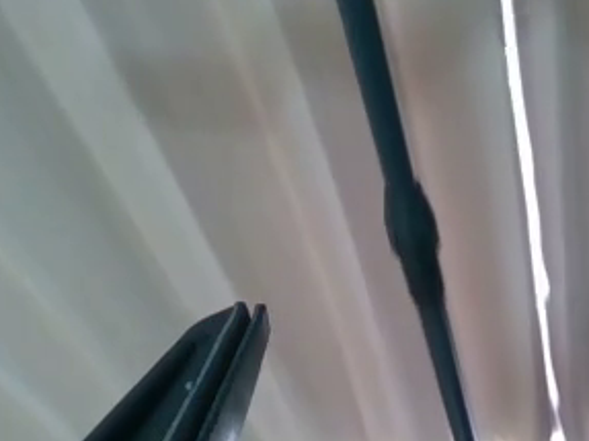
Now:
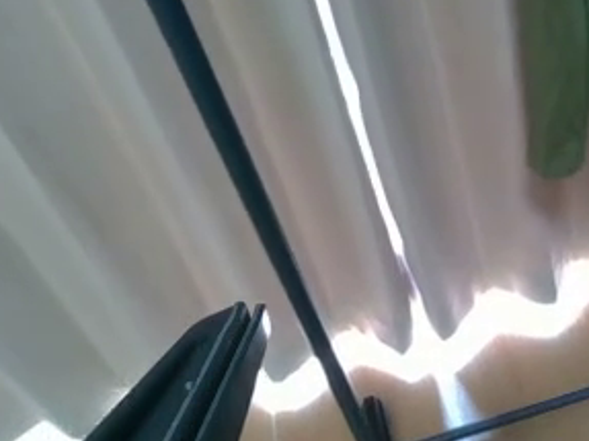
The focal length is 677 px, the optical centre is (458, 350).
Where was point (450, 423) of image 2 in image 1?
out of view
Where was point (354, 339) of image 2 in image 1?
out of view
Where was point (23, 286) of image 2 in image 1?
hidden
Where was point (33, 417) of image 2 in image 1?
out of view
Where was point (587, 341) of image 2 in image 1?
out of view
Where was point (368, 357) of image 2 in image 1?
out of view
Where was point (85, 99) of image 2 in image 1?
[304, 275]
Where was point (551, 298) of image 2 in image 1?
out of view
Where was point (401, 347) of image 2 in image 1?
out of view
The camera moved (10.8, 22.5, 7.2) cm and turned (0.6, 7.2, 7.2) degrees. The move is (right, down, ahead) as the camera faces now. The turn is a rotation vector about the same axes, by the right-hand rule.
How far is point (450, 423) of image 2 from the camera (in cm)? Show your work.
Match in image 1: out of view, so can't triangulate
Depth ≈ 102.6 cm
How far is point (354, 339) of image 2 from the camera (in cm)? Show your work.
Match in image 1: out of view, so can't triangulate
Depth ≈ 111.3 cm
